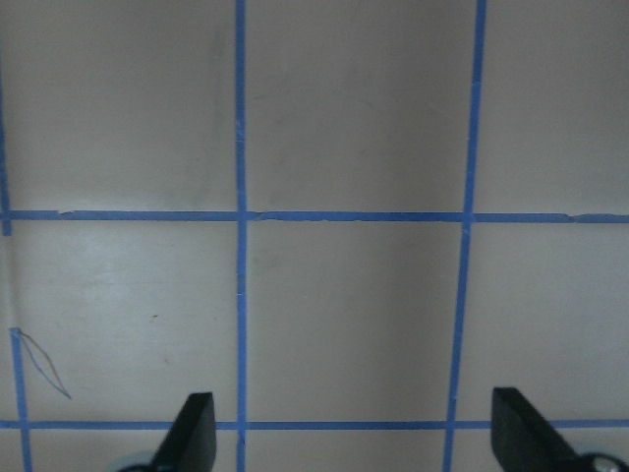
- What is the distance between the camera and pixel 58,241?
- From where the picture was taken, pixel 58,241 is about 481 mm away.
- I'd like to know the distance between pixel 58,241 and pixel 235,213.
- Pixel 58,241 and pixel 235,213 are 189 mm apart.
- Give the 3D distance separating pixel 452,317 and pixel 96,428.
- A straight line from pixel 452,317 to pixel 96,428 would be 421 mm long.
- Could you estimate how far pixel 96,428 is from the camera?
- The depth at pixel 96,428 is 519 mm.
- Are the camera and pixel 354,396 separated by more than 240 mm?
- Yes
- What's the as-the-crow-flies distance from pixel 354,396 to pixel 242,72?
- The distance separating pixel 354,396 and pixel 242,72 is roughly 371 mm.
- i need the depth for pixel 235,213
- Pixel 235,213 lies at roughly 481 mm from the camera.
- Camera distance of pixel 120,152?
- The picture puts pixel 120,152 at a depth of 468 mm.
